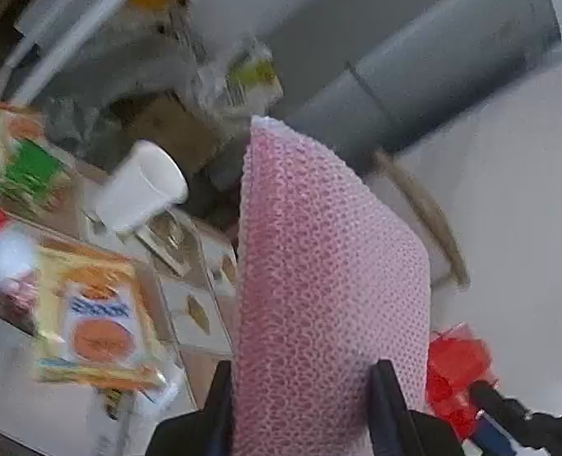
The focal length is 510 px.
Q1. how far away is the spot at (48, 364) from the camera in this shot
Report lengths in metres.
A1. Around 0.296 m.

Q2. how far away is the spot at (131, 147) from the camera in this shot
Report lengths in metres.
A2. Around 1.594 m.

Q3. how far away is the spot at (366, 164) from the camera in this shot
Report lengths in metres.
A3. Around 2.105 m.

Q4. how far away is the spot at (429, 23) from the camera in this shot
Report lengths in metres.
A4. Around 1.732 m.

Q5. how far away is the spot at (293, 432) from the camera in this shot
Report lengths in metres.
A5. Around 0.103 m.

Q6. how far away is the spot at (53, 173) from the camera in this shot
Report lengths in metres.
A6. Around 0.449 m.

